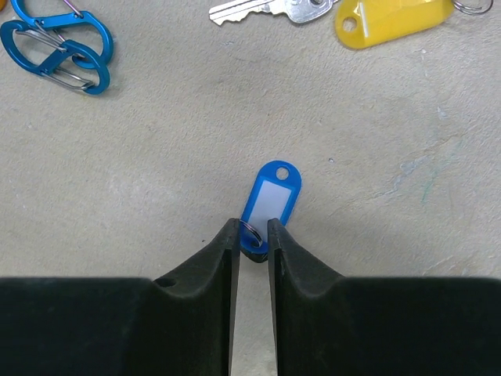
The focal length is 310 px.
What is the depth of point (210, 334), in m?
0.06
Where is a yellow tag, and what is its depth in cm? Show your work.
Location: (378, 21)
Edges: (335, 24), (437, 24)
Apparent span = 437 - 335 = 102 px
Actual span ~ 4.2 cm
Distance = focal length * actual span / apparent span = 310 * 4.2 / 102 = 12.8 cm
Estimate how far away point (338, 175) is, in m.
0.15
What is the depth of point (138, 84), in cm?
14.6
